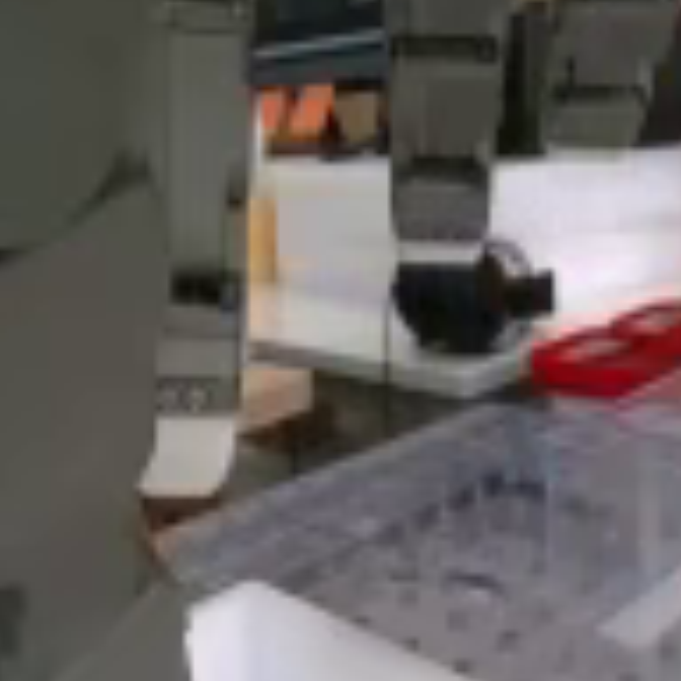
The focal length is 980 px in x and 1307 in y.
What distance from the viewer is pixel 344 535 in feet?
1.40

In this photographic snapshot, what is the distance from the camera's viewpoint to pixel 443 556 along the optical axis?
39.3 centimetres

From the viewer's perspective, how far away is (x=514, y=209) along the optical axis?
3.868ft

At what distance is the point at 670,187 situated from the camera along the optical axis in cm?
134.7

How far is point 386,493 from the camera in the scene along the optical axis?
46.6cm

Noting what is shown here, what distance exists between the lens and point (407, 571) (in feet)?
1.26
